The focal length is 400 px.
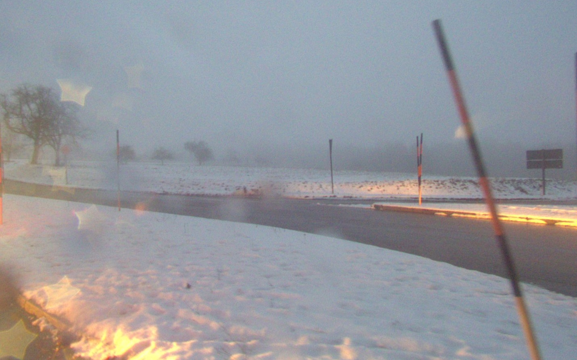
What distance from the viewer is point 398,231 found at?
9180mm

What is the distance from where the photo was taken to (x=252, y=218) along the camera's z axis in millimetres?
11172

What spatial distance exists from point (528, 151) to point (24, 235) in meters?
32.3

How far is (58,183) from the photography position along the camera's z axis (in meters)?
31.3

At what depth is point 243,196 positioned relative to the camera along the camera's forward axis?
65.7 feet

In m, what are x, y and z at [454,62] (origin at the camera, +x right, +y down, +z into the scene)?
(0.98, -0.68, 2.43)

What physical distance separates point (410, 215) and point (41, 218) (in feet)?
32.6

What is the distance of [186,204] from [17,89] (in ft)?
126

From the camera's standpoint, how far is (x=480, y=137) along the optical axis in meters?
2.37

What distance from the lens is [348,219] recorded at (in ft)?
36.7

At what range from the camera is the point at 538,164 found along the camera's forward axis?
29.9 meters

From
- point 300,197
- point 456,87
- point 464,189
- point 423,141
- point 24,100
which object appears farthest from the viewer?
point 24,100

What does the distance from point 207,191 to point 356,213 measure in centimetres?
1330

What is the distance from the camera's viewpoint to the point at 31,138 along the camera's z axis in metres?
39.3

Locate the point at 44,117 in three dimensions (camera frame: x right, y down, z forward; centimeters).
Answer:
(-2511, -626, 3949)

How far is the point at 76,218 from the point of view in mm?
9252

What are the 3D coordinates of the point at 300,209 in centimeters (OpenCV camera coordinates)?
(37, 95, 1347)

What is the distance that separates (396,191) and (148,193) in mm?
14037

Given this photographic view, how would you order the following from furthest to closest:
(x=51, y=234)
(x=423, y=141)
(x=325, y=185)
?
1. (x=325, y=185)
2. (x=423, y=141)
3. (x=51, y=234)

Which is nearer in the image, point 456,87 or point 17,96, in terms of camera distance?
point 456,87

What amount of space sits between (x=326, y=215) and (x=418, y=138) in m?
4.22

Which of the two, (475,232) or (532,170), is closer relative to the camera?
(475,232)
